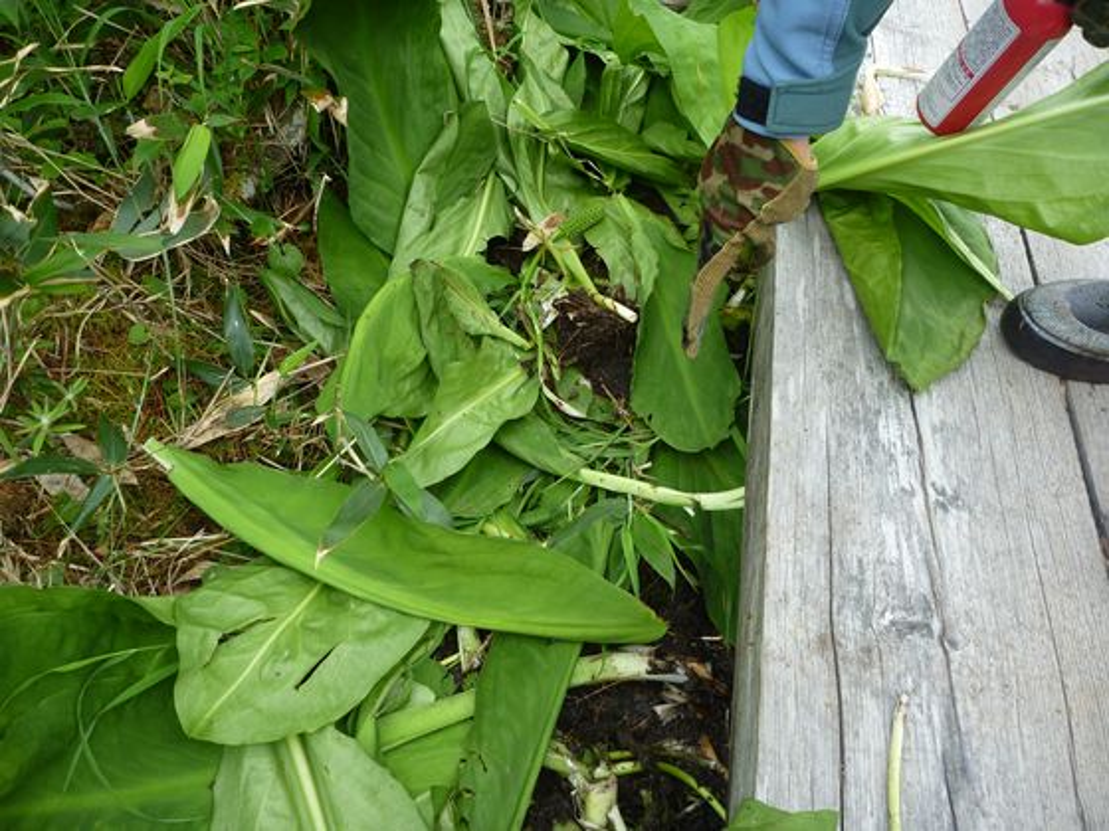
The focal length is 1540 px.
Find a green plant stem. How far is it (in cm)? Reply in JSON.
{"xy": [466, 703], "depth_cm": 141.9}
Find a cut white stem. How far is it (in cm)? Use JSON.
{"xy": [662, 491], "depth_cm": 153.0}
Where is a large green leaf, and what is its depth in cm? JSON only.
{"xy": [412, 556], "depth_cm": 142.6}
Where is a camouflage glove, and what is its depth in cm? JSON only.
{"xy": [743, 212], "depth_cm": 144.3}
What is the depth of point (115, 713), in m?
1.338
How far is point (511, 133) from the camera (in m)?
1.713
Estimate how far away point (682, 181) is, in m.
1.742
